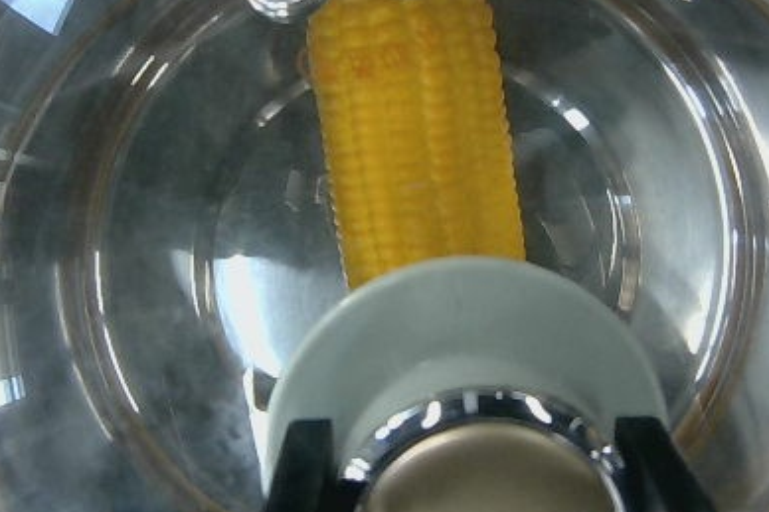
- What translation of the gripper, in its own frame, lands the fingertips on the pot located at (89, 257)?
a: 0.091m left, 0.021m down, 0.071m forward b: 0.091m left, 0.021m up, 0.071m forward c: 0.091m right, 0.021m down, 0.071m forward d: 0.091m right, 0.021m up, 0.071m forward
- b: 0.091m left, 0.021m up, 0.071m forward
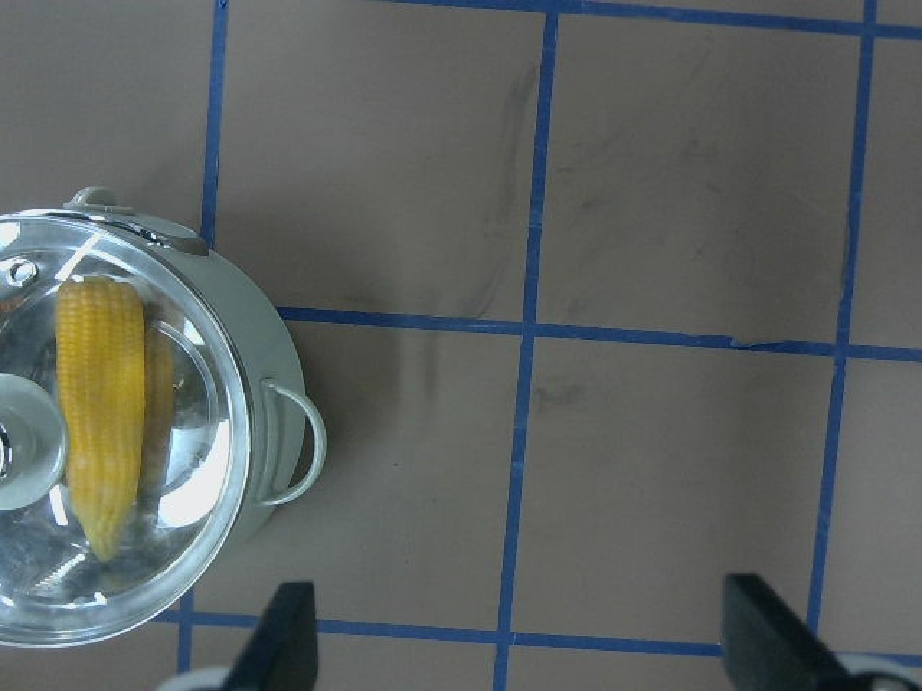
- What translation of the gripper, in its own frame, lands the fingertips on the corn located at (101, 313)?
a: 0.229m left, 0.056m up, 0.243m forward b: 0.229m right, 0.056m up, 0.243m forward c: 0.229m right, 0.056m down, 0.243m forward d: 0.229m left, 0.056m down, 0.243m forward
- a: 0.229m left, 0.056m up, 0.243m forward
